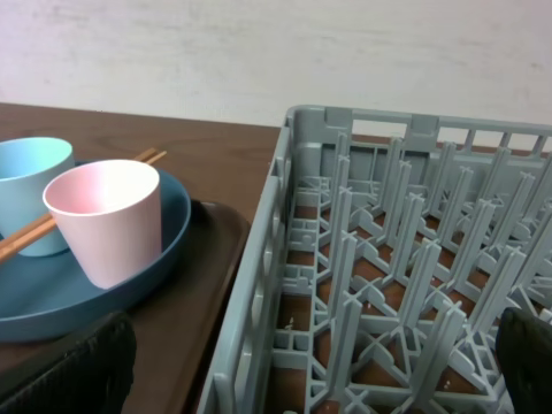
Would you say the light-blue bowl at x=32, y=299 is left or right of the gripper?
The answer is left.
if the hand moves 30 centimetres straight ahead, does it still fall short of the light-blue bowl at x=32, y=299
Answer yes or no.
no
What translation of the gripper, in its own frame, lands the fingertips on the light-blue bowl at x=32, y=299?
It's 21.0 centimetres left, 11.1 centimetres down and 15.3 centimetres forward in the gripper's frame.
